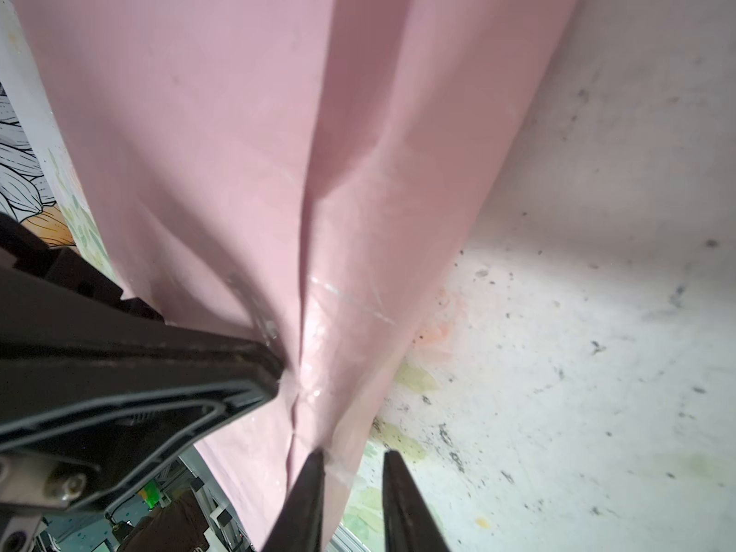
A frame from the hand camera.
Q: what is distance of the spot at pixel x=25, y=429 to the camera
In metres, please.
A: 0.059 m
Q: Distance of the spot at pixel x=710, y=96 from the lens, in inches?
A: 3.0 in
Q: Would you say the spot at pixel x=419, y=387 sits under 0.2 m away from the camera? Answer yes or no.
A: Yes
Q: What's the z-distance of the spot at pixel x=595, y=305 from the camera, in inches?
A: 4.1 in
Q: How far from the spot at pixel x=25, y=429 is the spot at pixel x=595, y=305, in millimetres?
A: 154 mm
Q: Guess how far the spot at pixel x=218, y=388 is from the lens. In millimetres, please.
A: 67 mm
